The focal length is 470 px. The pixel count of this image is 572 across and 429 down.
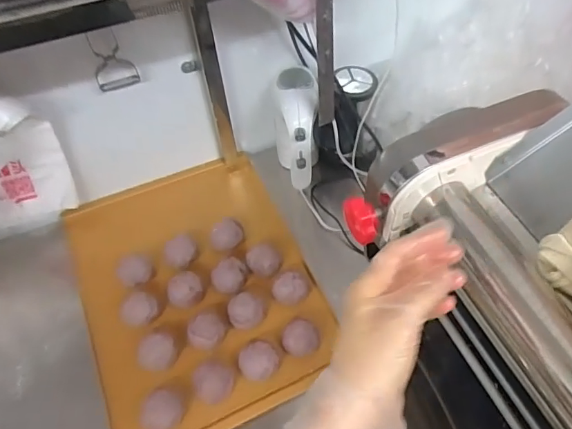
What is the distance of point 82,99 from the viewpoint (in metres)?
0.69

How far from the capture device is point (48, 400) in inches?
26.85

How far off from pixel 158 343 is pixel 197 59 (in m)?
0.41

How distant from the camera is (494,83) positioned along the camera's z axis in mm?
787

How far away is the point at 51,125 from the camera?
27.03 inches

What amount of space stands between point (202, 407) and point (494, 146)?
0.51 meters

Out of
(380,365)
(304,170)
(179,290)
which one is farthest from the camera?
(304,170)

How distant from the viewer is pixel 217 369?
64.8cm

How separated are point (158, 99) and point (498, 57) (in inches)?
22.56

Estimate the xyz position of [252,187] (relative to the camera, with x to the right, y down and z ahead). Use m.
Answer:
(-0.059, -0.049, 0.863)

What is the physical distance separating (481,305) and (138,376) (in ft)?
1.60

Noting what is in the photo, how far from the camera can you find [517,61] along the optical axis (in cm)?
78.3

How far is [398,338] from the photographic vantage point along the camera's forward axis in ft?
0.92

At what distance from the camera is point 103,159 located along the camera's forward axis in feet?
2.59

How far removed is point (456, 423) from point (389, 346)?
490 millimetres

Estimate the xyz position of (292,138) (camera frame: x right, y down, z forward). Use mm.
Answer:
(12, -119, 731)

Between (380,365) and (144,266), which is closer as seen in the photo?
(380,365)

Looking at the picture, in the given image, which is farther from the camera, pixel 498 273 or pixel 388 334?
pixel 498 273

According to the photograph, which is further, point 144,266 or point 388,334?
point 144,266

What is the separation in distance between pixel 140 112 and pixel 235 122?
169 millimetres

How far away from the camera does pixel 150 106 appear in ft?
2.48

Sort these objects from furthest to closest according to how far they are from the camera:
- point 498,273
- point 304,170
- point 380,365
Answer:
1. point 304,170
2. point 498,273
3. point 380,365

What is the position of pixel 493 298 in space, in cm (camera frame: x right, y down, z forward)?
(17.5, 7.1, 37.8)
